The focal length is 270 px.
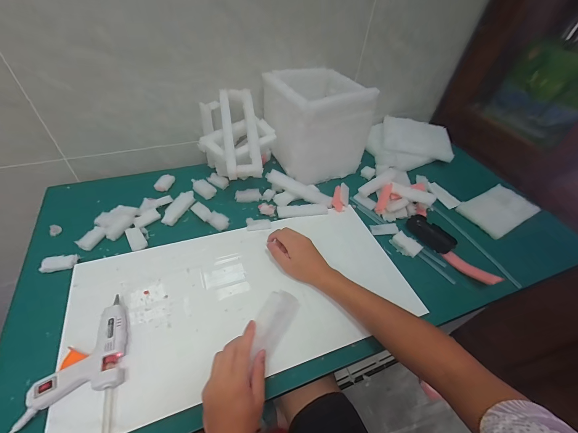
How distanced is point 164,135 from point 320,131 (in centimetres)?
39.8

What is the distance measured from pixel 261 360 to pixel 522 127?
3.528 feet

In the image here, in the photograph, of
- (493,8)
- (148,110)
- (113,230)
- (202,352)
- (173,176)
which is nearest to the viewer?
(202,352)

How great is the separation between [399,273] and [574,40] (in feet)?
2.923

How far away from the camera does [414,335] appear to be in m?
0.382

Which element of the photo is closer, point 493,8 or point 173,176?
point 173,176

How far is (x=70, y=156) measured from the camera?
0.659m

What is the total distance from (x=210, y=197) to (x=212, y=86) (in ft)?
0.908

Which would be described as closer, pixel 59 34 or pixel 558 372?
pixel 59 34

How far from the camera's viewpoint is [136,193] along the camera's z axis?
669 millimetres

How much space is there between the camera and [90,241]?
549mm

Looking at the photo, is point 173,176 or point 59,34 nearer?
point 59,34

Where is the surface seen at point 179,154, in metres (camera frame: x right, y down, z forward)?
(-0.292, -0.166, 0.725)

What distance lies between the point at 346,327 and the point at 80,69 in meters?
0.728

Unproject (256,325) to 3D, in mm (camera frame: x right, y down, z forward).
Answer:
(-47, 158, 393)

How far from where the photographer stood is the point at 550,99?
0.735 meters

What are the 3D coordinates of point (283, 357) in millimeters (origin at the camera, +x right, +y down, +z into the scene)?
(-8, 224, 430)

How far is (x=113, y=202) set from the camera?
2.102 feet

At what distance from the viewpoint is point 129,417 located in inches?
14.36

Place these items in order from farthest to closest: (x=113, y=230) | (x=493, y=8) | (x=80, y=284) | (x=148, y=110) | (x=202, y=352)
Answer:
(x=493, y=8), (x=148, y=110), (x=113, y=230), (x=80, y=284), (x=202, y=352)

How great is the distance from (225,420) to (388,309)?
27.6cm

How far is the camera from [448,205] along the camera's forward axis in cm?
72.9

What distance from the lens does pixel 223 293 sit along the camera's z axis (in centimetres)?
49.8
